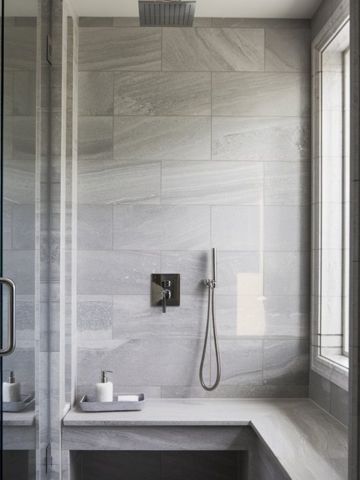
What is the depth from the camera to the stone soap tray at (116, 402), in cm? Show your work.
Edge pixels: (78, 404), (143, 402)
True span parallel to the image plane: about 36.1 cm
Span in the image = sqrt((143 - 78)^2 + (404 - 402)^2) = 65 px
Focal length: about 530 px
Depth = focal length * true span / span in the image = 530 * 36.1 / 65 = 294.4 cm
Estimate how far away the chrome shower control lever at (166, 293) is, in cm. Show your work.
Edge pixels: (165, 273), (165, 312)
True span parallel to the image plane: about 23.4 cm
Span in the image = 312 - 273 = 39 px
Depth = focal length * true span / span in the image = 530 * 23.4 / 39 = 318.0 cm
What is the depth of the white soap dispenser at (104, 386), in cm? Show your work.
Edge pixels: (104, 370), (104, 402)
True span parallel to the image plane: about 18.1 cm
Span in the image = 402 - 370 = 32 px
Depth = focal length * true span / span in the image = 530 * 18.1 / 32 = 299.8 cm
